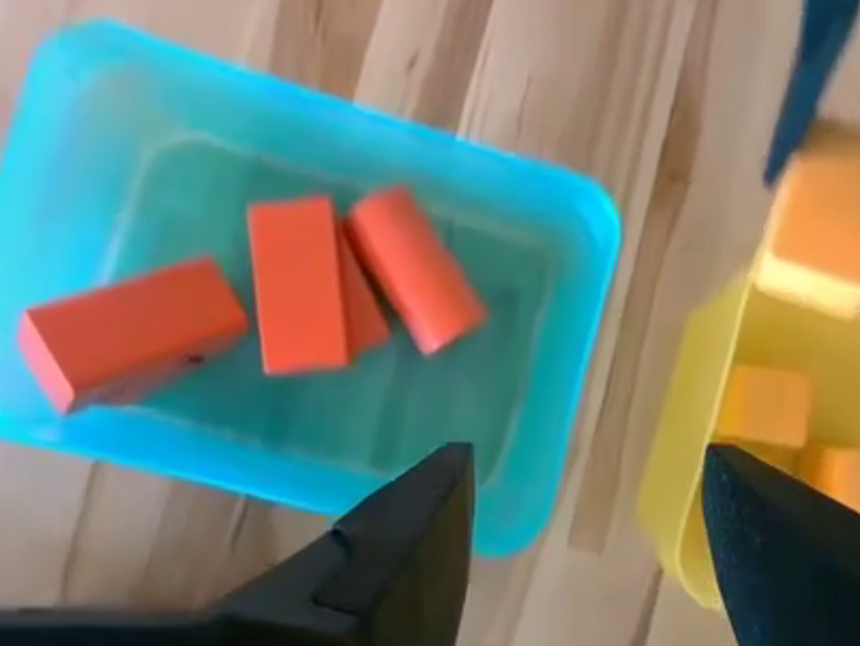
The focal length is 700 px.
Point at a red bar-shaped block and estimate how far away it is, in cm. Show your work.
Location: (297, 254)
Edge pixels: (291, 202), (306, 371)
Span in the image = sqrt((306 - 291)^2 + (371 - 202)^2) = 170 px
Actual span ≈ 6.2 cm
Distance = focal length * actual span / span in the image = 700 * 6.2 / 170 = 25.5 cm
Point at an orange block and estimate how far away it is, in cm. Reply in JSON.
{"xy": [119, 338], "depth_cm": 22.1}
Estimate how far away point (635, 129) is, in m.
0.31
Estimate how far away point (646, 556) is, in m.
0.30
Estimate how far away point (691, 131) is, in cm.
31.3
